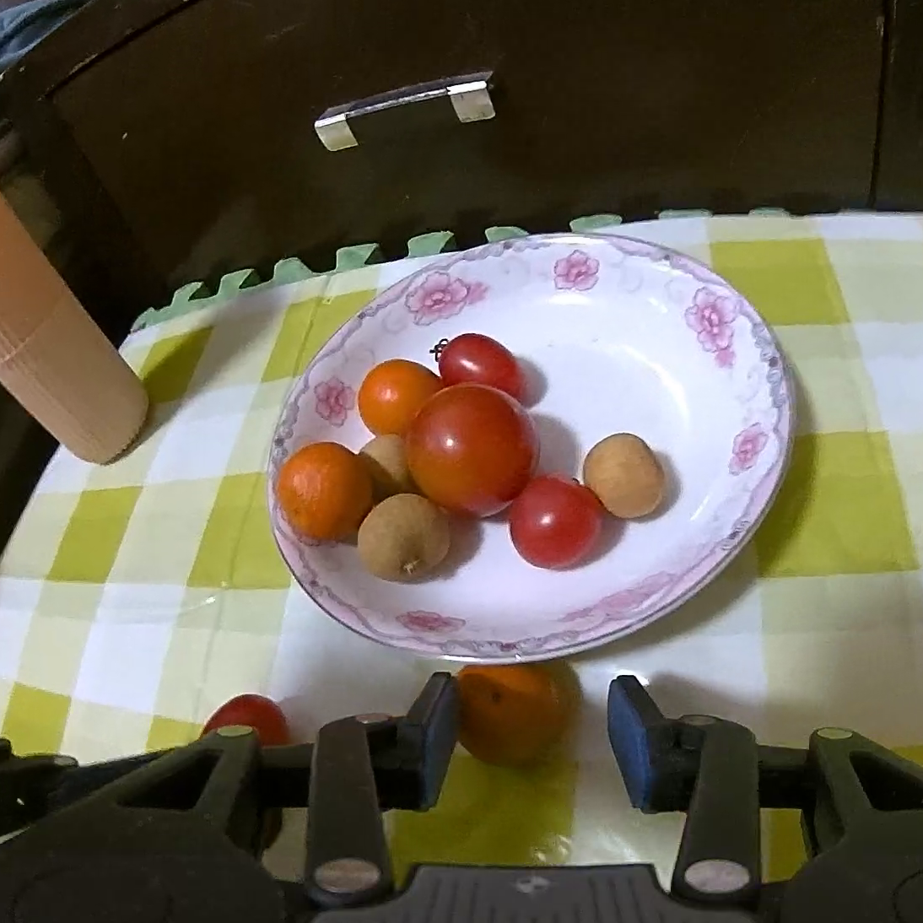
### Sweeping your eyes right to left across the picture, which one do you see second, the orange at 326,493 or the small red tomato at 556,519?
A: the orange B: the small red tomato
A

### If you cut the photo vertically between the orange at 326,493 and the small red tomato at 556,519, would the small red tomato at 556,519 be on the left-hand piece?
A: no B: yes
A

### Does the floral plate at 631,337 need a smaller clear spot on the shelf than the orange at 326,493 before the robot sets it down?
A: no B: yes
A

